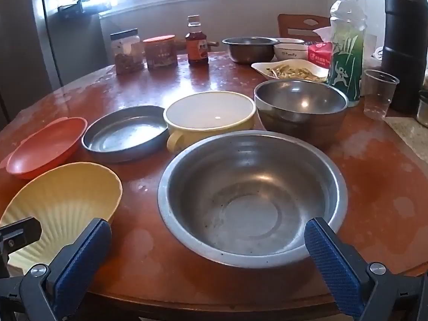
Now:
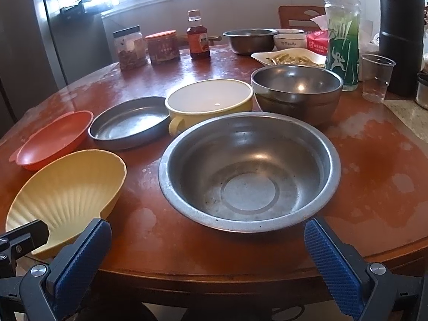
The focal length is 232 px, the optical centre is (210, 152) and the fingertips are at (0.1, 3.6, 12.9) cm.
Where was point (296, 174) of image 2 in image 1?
[299, 197]
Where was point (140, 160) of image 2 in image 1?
[136, 175]
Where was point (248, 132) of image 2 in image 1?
[250, 152]
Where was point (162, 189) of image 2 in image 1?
[160, 212]
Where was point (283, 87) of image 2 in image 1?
[287, 105]
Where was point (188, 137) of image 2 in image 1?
[188, 156]
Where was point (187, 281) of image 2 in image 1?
[186, 309]
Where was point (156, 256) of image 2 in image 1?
[153, 282]
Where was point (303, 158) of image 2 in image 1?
[307, 181]
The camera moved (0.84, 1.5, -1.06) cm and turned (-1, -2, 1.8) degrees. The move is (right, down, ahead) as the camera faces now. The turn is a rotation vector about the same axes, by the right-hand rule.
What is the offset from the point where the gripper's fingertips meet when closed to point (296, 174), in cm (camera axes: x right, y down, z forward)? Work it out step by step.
Match in image 1: (299, 197)
Lens distortion: too large to triangulate
Depth by eye ≈ 20.9 cm
Right of the camera ≈ 8.2 cm
Down from the camera ≈ 2.0 cm
From the fingertips = (right, down, depth) − fingertips = (8.2, 2.0, 20.9) − (0.1, 3.6, 12.9) = (8.1, -1.6, 8.0) cm
Between the fingers? no
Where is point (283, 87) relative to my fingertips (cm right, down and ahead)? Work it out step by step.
Match in image 1: (287, 105)
Lens distortion: too large to triangulate
Depth by eye ≈ 30.1 cm
Right of the camera ≈ 10.2 cm
Down from the camera ≈ -9.0 cm
From the fingertips = (right, down, depth) − fingertips = (10.2, -9.0, 30.1) − (0.1, 3.6, 12.9) = (10.1, -12.6, 17.2) cm
Between the fingers? no
